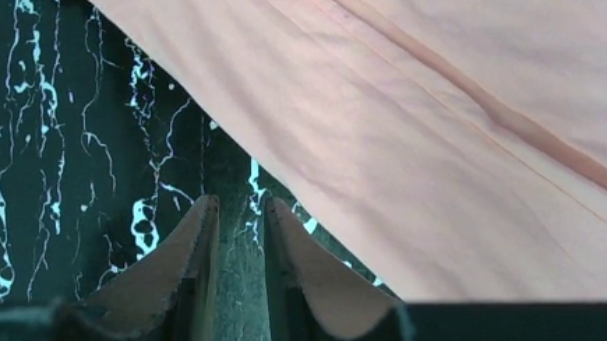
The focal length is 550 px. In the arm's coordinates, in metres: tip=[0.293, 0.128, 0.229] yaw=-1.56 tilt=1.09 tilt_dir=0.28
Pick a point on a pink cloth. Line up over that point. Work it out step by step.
Pink cloth: pixel (458, 81)
Going straight down, the gripper lands at: (400, 218)
Offset right in the image ≈ 0.039 m
Offset up in the image ≈ 0.082 m
Image right, in the arm's axes = (cos(yaw), sin(yaw)) = (cos(-1.56), sin(-1.56)) = (0.011, -1.000)
Image up, in the arm's axes = (-sin(yaw), cos(yaw)) = (1.000, 0.011)
Move = offset right * image right + offset up * image up = 0.039 * (0.011, -1.000) + 0.082 * (1.000, 0.011) = (0.082, -0.038) m
New position = tip + move = (0.293, 0.128) + (0.082, -0.038) = (0.375, 0.090) m
Length of the move = sqrt(0.082^2 + (-0.038)^2) = 0.090 m
Lined up already (within 0.02 m)? 0.090 >= 0.02, so no
